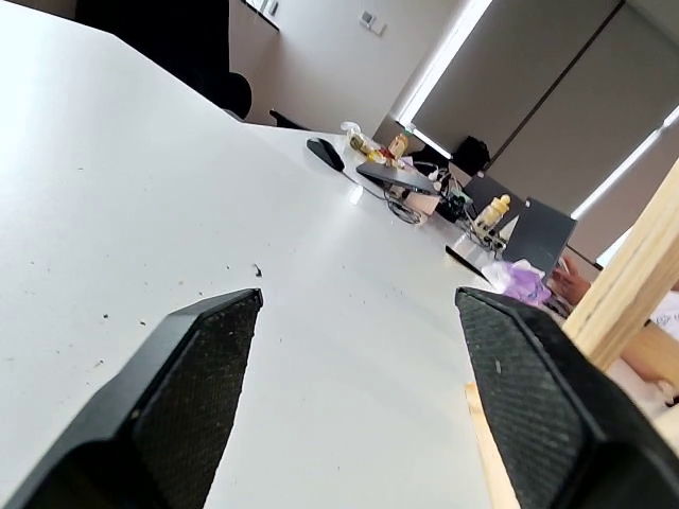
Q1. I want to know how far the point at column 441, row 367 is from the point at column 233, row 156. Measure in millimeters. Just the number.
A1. 353

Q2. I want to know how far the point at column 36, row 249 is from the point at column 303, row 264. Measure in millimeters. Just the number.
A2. 181

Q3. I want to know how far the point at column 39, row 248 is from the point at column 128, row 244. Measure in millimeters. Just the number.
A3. 42

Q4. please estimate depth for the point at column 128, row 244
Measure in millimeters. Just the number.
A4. 197

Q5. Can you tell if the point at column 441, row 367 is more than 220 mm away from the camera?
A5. yes

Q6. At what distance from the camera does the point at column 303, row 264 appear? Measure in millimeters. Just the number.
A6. 302

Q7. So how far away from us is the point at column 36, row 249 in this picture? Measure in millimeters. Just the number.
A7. 160

